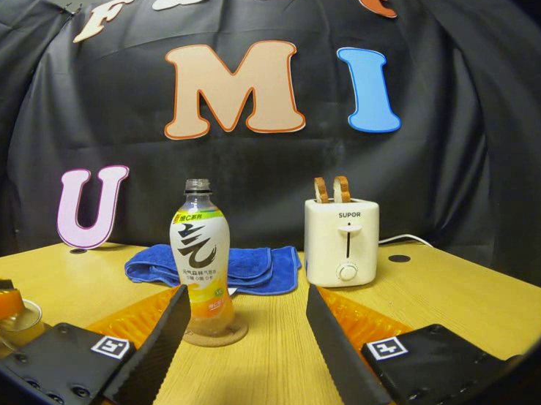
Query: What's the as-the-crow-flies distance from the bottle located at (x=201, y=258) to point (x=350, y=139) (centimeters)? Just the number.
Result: 53.6
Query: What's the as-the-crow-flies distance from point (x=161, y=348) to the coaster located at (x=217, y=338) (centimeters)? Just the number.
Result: 20.8
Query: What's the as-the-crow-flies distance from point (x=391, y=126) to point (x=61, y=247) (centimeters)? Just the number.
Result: 111.8
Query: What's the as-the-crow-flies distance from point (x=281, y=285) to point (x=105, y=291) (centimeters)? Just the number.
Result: 34.2
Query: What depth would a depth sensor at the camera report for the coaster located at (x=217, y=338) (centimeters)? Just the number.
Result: 24.7
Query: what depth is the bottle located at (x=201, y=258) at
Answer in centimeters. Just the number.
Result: 22.1
